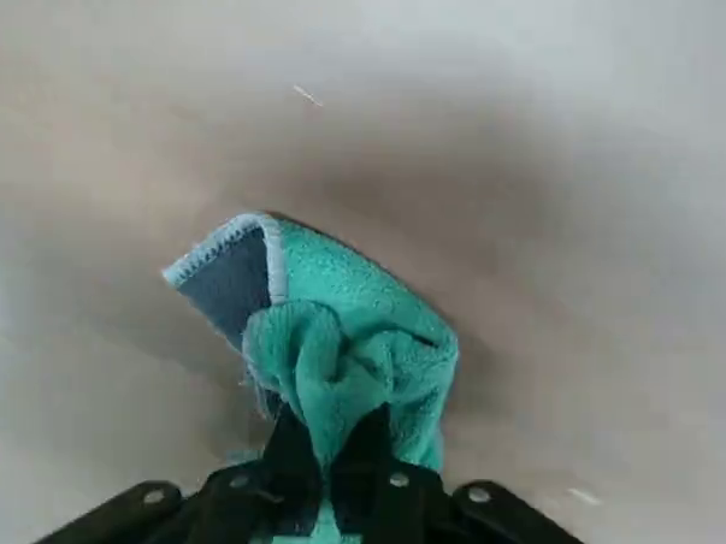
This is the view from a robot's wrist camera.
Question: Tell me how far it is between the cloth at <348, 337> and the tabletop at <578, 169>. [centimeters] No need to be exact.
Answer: It's about 8 cm.

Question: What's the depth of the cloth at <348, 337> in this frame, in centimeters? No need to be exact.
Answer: About 14 cm.

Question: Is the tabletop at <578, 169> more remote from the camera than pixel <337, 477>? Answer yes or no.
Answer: Yes.

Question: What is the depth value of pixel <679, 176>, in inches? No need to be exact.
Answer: About 5 in from the camera.

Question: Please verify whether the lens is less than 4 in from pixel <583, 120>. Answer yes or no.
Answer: No.

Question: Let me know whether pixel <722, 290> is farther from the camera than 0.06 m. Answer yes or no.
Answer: Yes.

